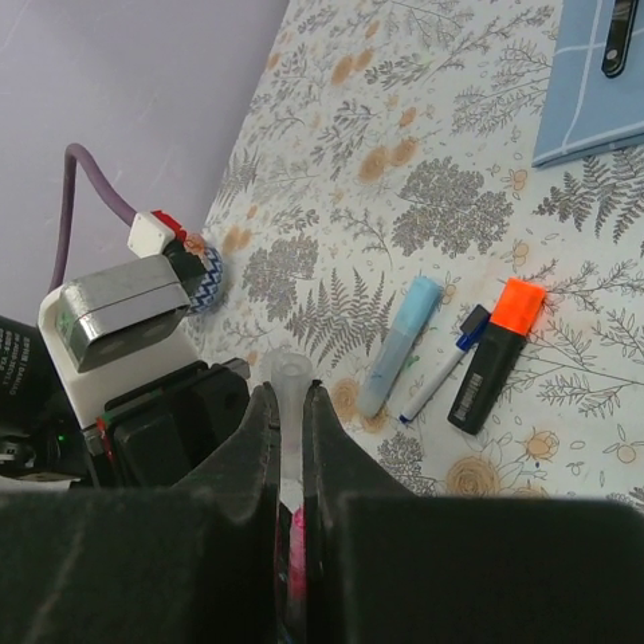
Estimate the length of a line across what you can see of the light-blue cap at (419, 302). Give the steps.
True size ~ 4.6 cm
Edge pixels: (404, 334), (431, 280)
Size in pixels = sqrt((431 - 404)**2 + (334 - 280)**2) = 60 px
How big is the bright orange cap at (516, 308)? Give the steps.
True size ~ 3.2 cm
Edge pixels: (508, 330), (527, 284)
Size in pixels = sqrt((527 - 508)**2 + (330 - 284)**2) = 50 px
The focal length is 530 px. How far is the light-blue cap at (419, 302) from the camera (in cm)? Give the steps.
Distance = focal length * true size / size in pixels = 530 * 4.6 / 60 = 40.6 cm
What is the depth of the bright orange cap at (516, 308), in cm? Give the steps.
Distance = focal length * true size / size in pixels = 530 * 3.2 / 50 = 33.9 cm
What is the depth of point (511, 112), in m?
0.405
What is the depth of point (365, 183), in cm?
52.9
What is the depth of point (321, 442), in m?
0.098
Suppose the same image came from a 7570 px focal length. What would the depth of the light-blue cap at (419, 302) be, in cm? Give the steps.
Distance = focal length * true size / size in pixels = 7570 * 4.6 / 60 = 580.4 cm
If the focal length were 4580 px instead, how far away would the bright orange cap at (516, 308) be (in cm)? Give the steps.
Distance = focal length * true size / size in pixels = 4580 * 3.2 / 50 = 293.1 cm
